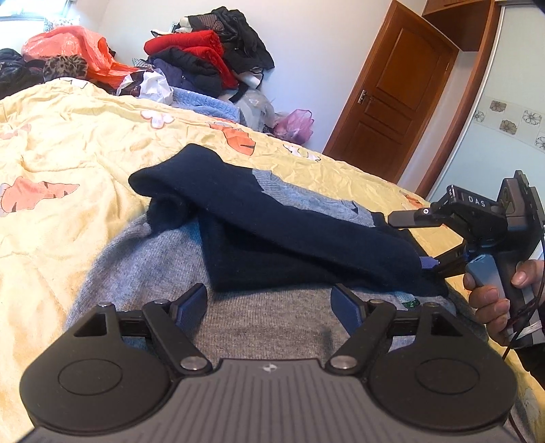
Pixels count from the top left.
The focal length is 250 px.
> 0.23 feet — is the spot at <102, 281> closer than that to the camera? (Y/N)
N
> Looking at this photo, is the spot at <302, 94> or the spot at <470, 283> farther from where the picture was taken?
the spot at <302, 94>
> Find the distance between the spot at <394, 124> and the spot at <302, 94>.
~3.1 feet
> How far away does the spot at <287, 45> sit from the point where this was shot?
~5.9 feet
> Not the pixel distance, the real one: how far is the spot at <261, 143> from the spot at <164, 30>?
~7.2 feet
> Which is farther away in this picture, the spot at <394, 124> or the spot at <261, 143>?
the spot at <394, 124>
> In this picture, how far from the camera is the spot at <164, 30>?
~5.4 feet
> Estimate how far the spot at <470, 283> lies from the spot at <102, 281> in the physical scene.
~1.0 feet
